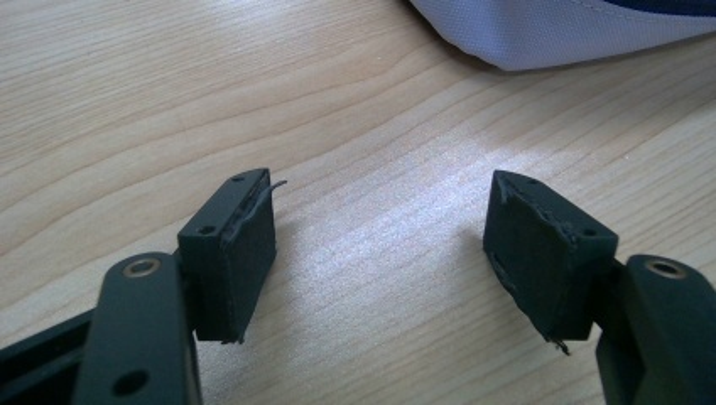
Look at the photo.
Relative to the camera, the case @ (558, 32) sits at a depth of 0.114 m.
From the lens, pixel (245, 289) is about 0.076 m away.
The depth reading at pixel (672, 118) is 0.130 m.
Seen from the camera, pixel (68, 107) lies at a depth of 0.127 m.
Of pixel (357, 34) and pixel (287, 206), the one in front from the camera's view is pixel (287, 206).
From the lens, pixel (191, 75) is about 0.135 m away.
